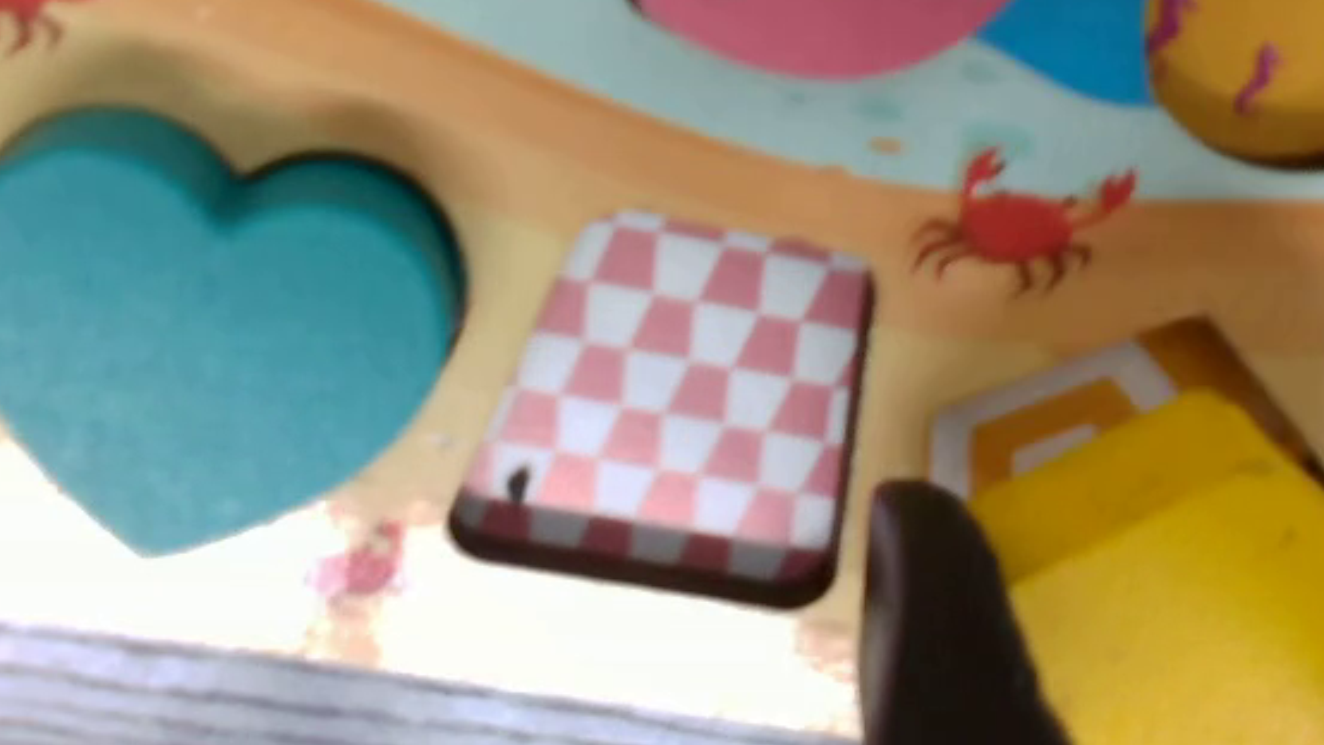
is the teal heart thinner than 23mm across
Answer yes or no.
No

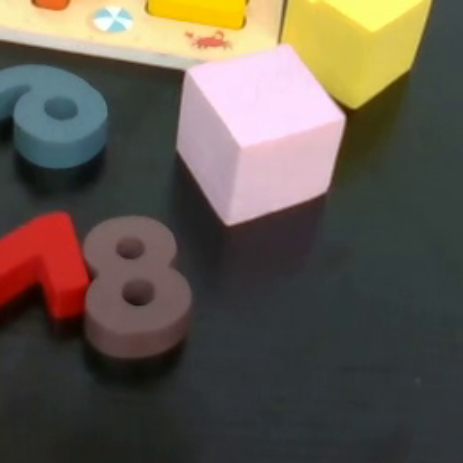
is the pale pink cube at pixel (x=261, y=129) thinner than 90mm across
Answer yes or no.
Yes

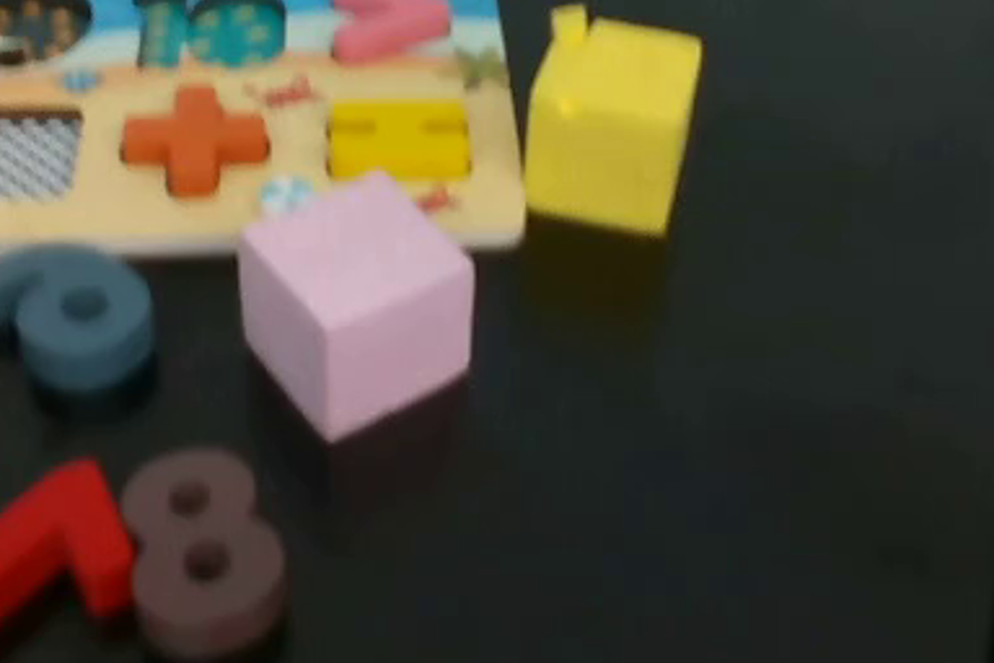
is the yellow cube at pixel (x=614, y=123) thinner than 50mm across
Answer yes or no.
Yes

